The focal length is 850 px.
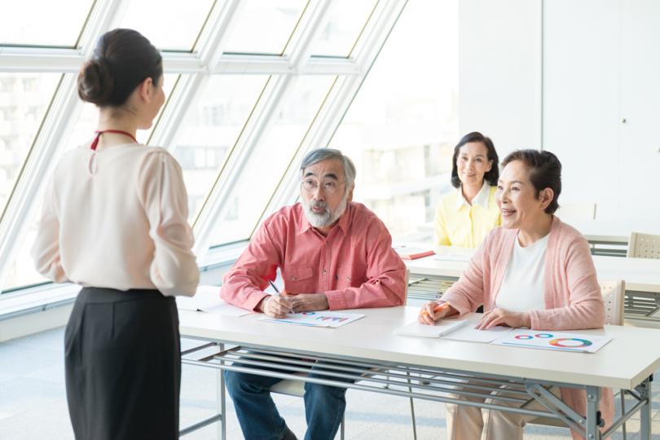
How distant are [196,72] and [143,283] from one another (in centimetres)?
471

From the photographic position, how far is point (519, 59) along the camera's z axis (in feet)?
26.1

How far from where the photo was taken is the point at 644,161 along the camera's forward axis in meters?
7.44

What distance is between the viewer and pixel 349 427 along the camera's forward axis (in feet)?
13.8

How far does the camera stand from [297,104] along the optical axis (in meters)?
8.59

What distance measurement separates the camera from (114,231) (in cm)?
211

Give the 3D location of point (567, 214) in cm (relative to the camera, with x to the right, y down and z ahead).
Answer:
(169, -4, 603)

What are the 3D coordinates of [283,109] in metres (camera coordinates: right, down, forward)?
(-0.46, -1.09, 8.38)

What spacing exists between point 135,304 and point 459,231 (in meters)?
3.31

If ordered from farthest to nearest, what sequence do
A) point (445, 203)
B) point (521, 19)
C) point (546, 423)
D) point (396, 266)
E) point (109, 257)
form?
point (521, 19)
point (445, 203)
point (396, 266)
point (546, 423)
point (109, 257)

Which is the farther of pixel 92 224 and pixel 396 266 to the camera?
pixel 396 266

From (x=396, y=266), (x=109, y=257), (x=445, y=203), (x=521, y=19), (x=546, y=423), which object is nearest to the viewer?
(x=109, y=257)

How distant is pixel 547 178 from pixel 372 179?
683 cm

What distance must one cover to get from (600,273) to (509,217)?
4.17 ft

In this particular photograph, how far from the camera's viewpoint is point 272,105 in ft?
25.9

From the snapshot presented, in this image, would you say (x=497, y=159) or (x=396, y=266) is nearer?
(x=396, y=266)

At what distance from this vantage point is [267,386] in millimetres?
3361

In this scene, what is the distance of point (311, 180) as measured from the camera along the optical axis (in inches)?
139

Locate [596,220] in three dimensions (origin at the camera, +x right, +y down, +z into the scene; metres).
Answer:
(1.84, 0.00, 5.87)

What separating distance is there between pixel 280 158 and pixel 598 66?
10.7 feet

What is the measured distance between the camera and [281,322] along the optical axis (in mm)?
3105

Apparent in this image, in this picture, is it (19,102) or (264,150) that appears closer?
(19,102)

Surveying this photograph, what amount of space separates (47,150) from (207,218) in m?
2.30
